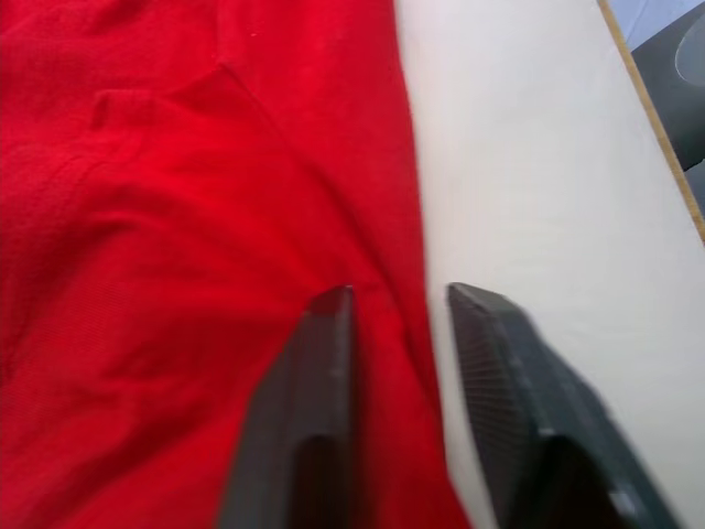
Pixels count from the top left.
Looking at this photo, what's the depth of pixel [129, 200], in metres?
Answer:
It's about 0.104 metres away.
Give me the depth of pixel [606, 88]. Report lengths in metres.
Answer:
I'd say 0.123 metres.
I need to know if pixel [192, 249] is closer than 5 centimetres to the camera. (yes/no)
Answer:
No
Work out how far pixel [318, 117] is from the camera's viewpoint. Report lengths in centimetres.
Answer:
Depth: 11.6 centimetres.
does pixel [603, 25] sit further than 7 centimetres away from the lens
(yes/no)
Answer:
Yes
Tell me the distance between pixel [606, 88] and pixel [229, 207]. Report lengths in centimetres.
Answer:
Estimated: 11.1 centimetres.
